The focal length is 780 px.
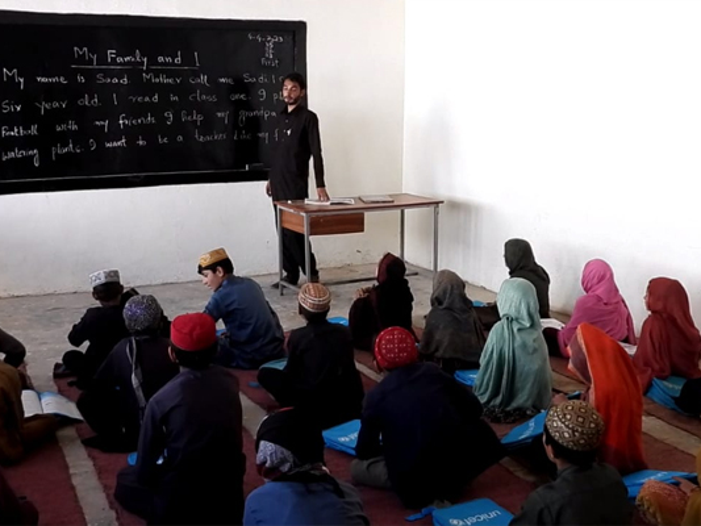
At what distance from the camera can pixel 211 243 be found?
6.66m

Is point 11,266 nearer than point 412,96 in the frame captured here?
Yes

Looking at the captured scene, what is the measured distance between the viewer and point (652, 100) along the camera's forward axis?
4.68 m

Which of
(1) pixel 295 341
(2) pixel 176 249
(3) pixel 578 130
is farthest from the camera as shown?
(2) pixel 176 249

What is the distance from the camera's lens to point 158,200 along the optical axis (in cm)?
642

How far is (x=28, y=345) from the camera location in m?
4.77

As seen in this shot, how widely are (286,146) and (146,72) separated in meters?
1.26

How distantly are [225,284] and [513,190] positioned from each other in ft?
8.67

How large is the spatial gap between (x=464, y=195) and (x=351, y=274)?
121 cm

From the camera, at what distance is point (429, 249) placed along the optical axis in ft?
23.1

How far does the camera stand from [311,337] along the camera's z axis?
3.42m

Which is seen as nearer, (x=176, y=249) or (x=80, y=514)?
(x=80, y=514)

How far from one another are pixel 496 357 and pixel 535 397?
26 centimetres

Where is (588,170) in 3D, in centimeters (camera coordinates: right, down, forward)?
(156, -61, 520)

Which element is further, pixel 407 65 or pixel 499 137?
pixel 407 65

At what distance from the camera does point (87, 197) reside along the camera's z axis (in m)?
6.18

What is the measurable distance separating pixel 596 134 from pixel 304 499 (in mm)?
3843

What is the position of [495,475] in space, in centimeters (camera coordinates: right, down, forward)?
(57, 83, 309)

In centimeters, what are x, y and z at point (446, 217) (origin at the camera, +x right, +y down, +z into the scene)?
(82, -39, 673)

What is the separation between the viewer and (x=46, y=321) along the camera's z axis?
17.5ft

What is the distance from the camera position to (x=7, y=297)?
6.02 meters

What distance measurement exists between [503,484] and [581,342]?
2.07ft

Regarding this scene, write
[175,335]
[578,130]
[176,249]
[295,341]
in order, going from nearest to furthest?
[175,335], [295,341], [578,130], [176,249]
